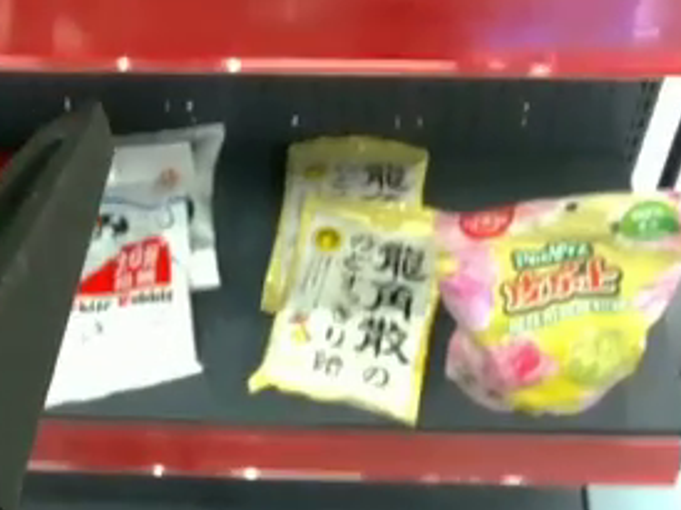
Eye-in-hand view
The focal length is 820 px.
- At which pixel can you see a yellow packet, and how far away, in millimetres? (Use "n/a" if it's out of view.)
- (359,299), 683 mm
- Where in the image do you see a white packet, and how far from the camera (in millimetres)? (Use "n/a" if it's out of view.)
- (137,299), 674 mm
